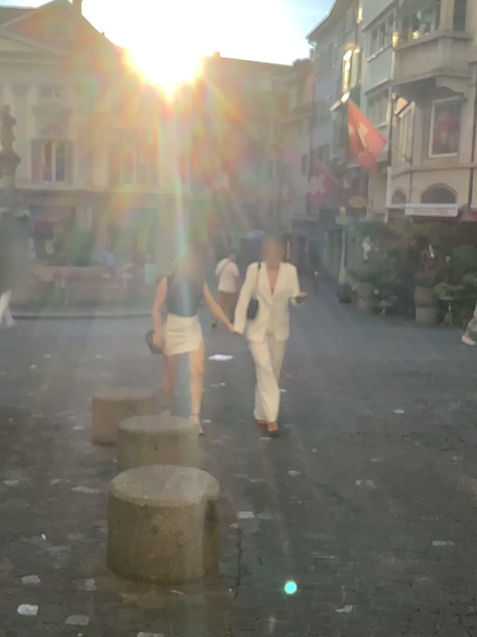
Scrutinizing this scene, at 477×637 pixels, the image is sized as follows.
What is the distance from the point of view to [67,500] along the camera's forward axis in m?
4.38

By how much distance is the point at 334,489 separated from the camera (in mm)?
4893

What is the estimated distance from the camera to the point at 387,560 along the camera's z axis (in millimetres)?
3727

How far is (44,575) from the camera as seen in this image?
3.34 m

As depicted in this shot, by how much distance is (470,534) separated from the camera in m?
4.10

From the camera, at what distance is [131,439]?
4825mm

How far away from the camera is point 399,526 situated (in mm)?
4201

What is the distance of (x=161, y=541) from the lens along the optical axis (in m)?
3.38

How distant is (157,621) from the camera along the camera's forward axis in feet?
9.88
